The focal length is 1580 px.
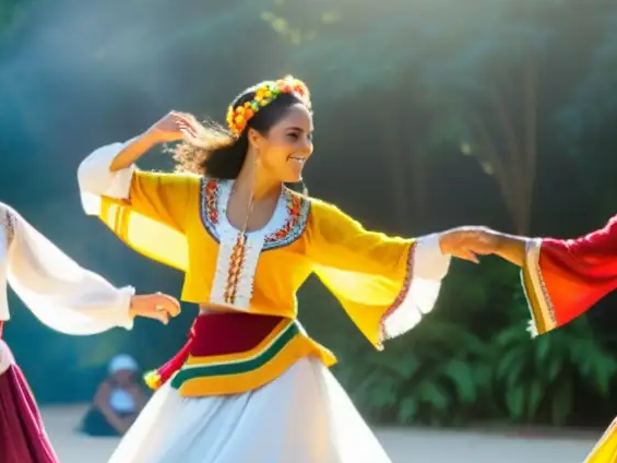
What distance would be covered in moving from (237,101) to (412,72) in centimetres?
766

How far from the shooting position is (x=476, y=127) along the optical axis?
1241 centimetres

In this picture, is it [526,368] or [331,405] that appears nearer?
[331,405]

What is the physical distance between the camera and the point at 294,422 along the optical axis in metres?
4.24

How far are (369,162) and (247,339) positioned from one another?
29.5 ft

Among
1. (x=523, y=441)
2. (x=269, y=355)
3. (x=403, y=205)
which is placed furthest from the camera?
(x=403, y=205)

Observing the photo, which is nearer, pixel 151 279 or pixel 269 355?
pixel 269 355

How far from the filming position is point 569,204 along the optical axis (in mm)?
12600

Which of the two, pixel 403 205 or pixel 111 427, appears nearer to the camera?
pixel 111 427

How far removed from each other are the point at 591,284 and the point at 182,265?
3.91ft

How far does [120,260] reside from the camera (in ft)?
47.1

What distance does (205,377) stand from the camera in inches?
170

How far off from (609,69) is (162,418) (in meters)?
7.76

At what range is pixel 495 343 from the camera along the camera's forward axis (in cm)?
1163

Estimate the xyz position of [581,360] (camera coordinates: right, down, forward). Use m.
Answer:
(1.93, 0.91, 11.15)

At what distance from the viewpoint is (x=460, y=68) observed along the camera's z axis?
11.9 m

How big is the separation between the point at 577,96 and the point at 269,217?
7588 mm

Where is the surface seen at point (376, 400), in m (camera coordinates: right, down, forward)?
(0.50, 1.23, 11.55)

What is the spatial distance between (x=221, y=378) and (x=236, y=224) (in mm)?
441

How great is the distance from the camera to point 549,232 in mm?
12721

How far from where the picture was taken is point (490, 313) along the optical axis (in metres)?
12.3

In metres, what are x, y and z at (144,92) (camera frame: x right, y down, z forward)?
(-1.44, -1.22, 13.84)

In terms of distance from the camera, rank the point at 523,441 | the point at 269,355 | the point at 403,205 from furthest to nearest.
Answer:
the point at 403,205
the point at 523,441
the point at 269,355
